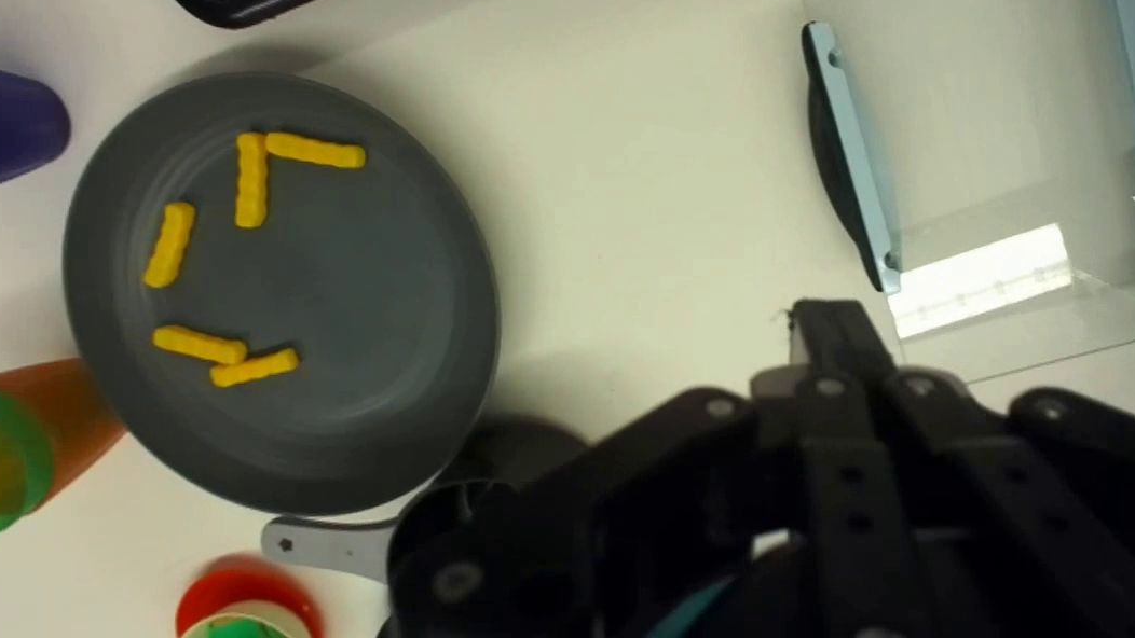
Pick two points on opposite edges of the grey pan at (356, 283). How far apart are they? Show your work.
Actual size ≈ 24.6 cm
Opposite edges: (66, 294), (495, 294)
Size in the image = 495 - 66 = 429 px
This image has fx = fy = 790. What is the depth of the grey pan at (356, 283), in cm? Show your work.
Distance from the camera = focal length × actual size / size in the image = 790 × 24.6 / 429 = 45.3 cm
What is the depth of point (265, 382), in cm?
46.6
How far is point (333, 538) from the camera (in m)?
0.42
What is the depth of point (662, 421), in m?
0.12
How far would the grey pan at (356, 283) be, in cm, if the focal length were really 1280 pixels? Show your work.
Distance from the camera = focal length × actual size / size in the image = 1280 × 24.6 / 429 = 73.4 cm
